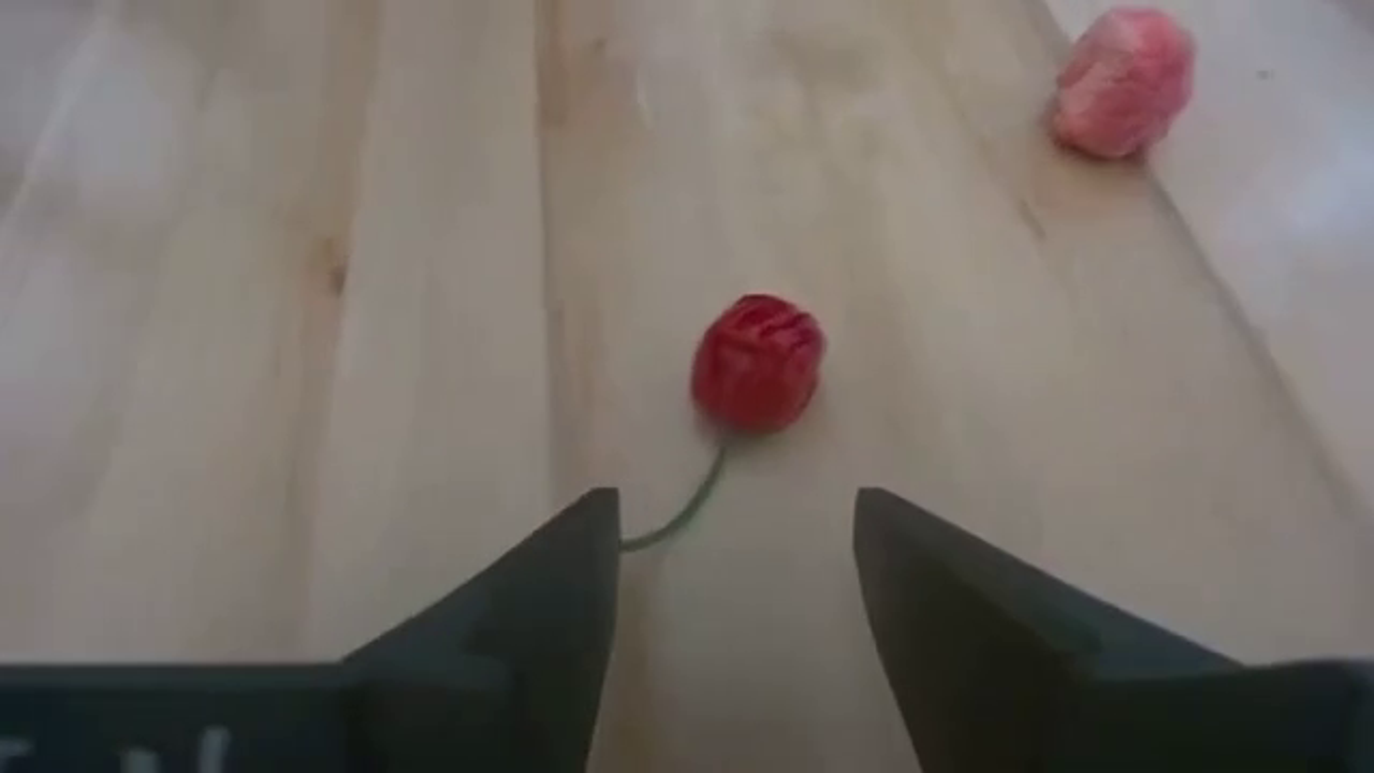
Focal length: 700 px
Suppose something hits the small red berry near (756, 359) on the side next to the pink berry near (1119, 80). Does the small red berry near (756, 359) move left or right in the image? left
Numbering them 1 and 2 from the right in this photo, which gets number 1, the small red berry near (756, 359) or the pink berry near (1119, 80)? the pink berry
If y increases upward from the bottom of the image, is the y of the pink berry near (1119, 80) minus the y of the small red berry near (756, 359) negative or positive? positive
